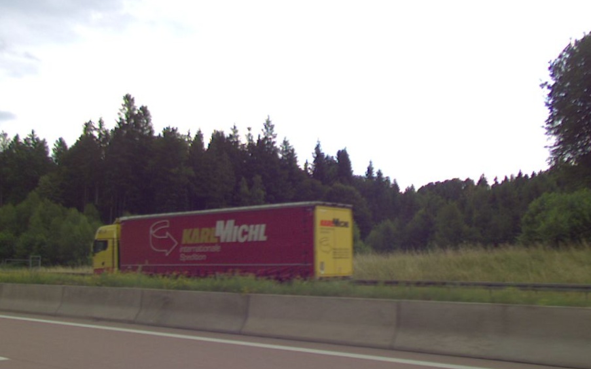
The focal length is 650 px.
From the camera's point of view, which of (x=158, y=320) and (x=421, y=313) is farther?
(x=158, y=320)

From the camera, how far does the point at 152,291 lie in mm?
14958

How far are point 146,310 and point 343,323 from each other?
5665 mm

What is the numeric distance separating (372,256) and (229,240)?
7246mm

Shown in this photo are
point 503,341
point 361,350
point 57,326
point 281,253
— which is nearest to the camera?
point 503,341

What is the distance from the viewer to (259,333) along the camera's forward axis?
40.7ft

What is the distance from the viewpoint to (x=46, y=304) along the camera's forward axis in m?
17.7

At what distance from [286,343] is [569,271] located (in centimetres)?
2343

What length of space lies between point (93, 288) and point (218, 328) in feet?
16.4

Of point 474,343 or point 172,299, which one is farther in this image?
point 172,299

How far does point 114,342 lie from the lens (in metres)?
11.4

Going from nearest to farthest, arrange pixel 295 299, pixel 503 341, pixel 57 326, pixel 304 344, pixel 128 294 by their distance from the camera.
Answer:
pixel 503 341 < pixel 304 344 < pixel 295 299 < pixel 57 326 < pixel 128 294

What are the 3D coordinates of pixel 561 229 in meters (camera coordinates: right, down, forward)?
(14.52, 2.41, 35.88)

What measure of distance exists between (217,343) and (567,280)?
23.2 meters

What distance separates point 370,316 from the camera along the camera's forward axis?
1108cm

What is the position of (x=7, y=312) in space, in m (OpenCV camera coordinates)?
(-8.30, 3.57, 18.40)

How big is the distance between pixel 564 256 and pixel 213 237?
17.8m

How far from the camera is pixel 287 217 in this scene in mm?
27562

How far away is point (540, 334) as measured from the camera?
922 cm

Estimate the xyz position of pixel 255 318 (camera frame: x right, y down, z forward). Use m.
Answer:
(-0.79, 2.58, 12.72)

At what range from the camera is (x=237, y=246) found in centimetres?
2937

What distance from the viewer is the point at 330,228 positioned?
26.1 meters
